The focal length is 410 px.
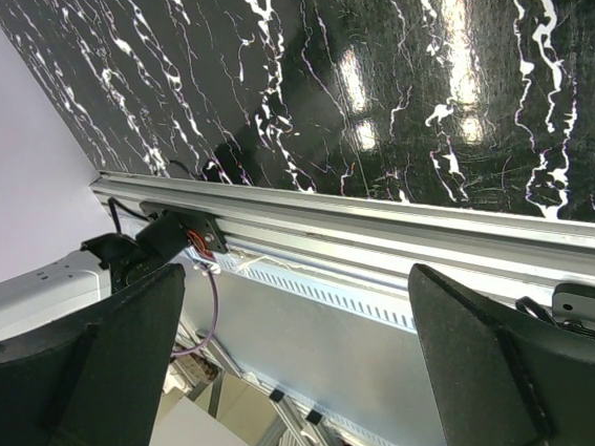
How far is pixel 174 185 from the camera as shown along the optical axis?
1.923ft

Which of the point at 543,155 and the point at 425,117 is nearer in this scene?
the point at 543,155

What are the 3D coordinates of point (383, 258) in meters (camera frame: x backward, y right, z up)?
(-0.397, 0.083, -0.034)

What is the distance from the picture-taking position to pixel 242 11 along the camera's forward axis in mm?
315

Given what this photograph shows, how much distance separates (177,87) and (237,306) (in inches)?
16.50

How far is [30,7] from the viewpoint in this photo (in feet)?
1.703

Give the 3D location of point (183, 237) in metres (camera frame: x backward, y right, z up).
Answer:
(-0.624, -0.173, -0.022)

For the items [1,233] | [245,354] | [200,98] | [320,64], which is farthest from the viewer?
[245,354]

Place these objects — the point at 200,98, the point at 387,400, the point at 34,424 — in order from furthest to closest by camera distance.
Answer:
the point at 387,400 > the point at 200,98 > the point at 34,424

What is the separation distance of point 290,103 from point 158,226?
34.6 cm

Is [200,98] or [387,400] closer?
[200,98]

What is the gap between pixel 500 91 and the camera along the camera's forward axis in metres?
0.236

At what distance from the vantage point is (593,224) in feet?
0.823

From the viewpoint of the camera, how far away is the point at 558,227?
266 mm

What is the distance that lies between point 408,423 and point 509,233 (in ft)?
1.355

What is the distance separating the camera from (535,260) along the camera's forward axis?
294 mm

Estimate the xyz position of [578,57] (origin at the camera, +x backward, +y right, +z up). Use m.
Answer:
(-0.203, 0.142, 0.084)

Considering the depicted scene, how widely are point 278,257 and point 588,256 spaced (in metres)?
0.336

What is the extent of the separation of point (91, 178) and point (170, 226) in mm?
332

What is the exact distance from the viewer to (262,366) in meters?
0.868

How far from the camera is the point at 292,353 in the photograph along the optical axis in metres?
0.710

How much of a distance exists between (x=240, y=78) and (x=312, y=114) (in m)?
0.078

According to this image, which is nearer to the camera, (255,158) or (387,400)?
(255,158)
